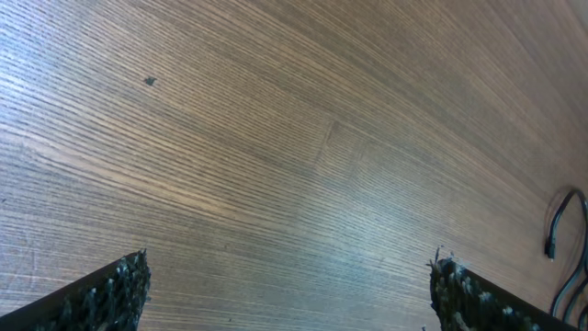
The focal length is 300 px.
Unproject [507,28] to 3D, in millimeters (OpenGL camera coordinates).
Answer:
(231, 150, -320)

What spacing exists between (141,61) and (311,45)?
0.375 feet

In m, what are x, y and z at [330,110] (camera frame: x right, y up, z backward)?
(0.027, 0.043, -0.229)

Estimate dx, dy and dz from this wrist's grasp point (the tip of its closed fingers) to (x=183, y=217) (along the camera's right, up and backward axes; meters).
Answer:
(-0.069, 0.002, -0.093)

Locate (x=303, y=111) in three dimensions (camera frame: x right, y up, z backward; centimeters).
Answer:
(0.7, 4.0, -21.9)

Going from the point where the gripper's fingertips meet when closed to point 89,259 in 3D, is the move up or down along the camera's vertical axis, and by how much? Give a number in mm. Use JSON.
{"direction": "down", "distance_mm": 19}

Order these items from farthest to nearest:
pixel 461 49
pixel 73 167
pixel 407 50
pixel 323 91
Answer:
pixel 461 49, pixel 407 50, pixel 323 91, pixel 73 167

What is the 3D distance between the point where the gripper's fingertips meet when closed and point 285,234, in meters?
0.13

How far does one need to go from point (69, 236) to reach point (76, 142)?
0.170 ft

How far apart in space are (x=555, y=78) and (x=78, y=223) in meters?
0.52

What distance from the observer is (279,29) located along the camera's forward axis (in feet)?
0.67

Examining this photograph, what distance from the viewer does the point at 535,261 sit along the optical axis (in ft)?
1.31

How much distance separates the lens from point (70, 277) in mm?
164

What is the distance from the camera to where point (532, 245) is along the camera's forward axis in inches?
15.44

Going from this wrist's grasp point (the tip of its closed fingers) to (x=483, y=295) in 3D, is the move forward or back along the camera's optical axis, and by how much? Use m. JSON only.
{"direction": "back", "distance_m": 0.023}

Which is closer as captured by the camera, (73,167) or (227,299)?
(73,167)

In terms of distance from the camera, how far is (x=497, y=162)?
33.6cm

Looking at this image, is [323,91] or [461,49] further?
[461,49]

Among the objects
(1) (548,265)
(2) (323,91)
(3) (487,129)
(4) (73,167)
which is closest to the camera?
(4) (73,167)

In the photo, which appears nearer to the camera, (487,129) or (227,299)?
(227,299)

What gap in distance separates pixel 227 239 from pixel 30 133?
0.402ft

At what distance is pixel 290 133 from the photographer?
21.6cm

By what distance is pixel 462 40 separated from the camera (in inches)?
11.40

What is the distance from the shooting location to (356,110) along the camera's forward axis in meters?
0.24

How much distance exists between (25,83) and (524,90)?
0.45m

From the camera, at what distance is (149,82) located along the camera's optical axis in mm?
172

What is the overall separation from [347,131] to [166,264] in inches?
6.31
